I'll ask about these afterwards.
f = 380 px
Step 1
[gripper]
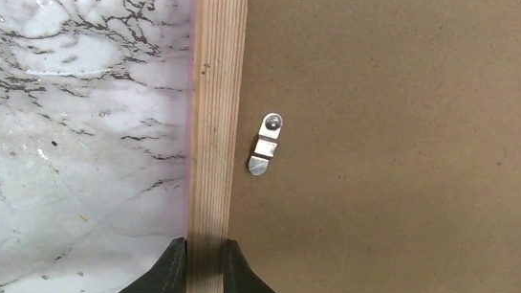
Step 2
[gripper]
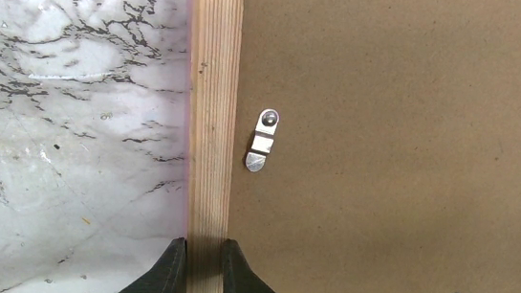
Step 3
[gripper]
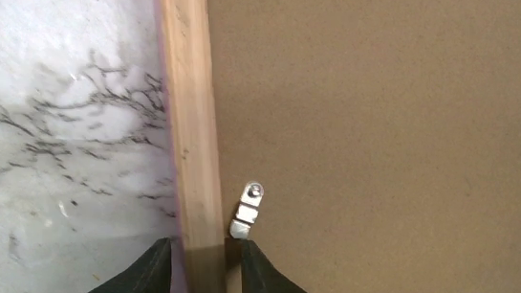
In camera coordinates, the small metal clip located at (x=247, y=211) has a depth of 15 centimeters.
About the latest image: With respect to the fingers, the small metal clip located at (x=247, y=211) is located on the right.
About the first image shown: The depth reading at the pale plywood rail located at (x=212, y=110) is 12 centimeters.
